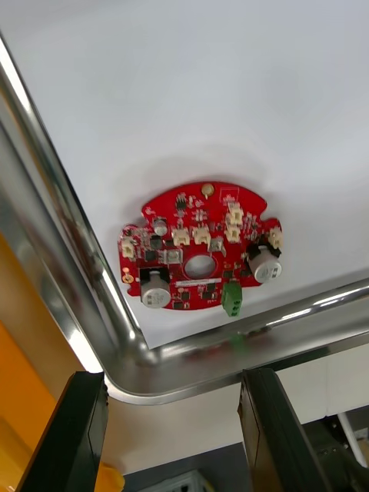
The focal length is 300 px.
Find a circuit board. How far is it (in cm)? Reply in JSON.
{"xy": [223, 224], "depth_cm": 16.0}
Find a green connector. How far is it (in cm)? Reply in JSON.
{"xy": [232, 294], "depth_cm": 18.0}
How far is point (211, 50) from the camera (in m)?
0.135
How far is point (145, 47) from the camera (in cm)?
13.1
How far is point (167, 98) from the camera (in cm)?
14.2
